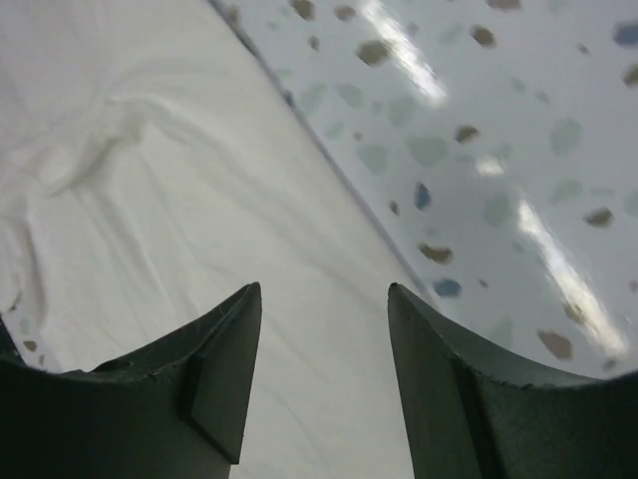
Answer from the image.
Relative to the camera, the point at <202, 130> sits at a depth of 0.286 metres.
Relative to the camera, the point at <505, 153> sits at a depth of 0.215 metres.
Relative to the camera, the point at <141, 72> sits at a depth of 0.301 metres.
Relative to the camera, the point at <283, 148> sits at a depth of 0.264 metres.
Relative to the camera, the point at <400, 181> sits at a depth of 0.238 metres.
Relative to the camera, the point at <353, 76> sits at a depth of 0.241 metres.
